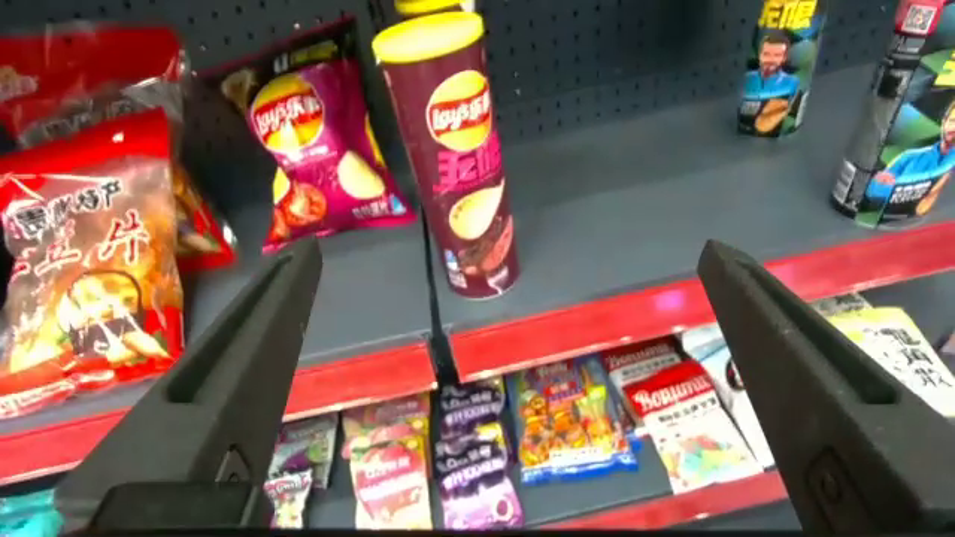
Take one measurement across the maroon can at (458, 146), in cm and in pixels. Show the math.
True size ≈ 6.2 cm
Edges: (410, 153), (500, 140)
Size in pixels = √((500 − 410)² + (153 − 140)²) = 91 px
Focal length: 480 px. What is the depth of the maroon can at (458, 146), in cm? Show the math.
Distance from the camera = focal length × true size / size in pixels = 480 × 6.2 / 91 = 32.7 cm
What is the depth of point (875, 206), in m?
0.383
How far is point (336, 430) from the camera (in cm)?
82.4
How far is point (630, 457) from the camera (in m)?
0.672
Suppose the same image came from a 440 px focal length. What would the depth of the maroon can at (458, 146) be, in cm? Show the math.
Distance from the camera = focal length × true size / size in pixels = 440 × 6.2 / 91 = 30.0 cm
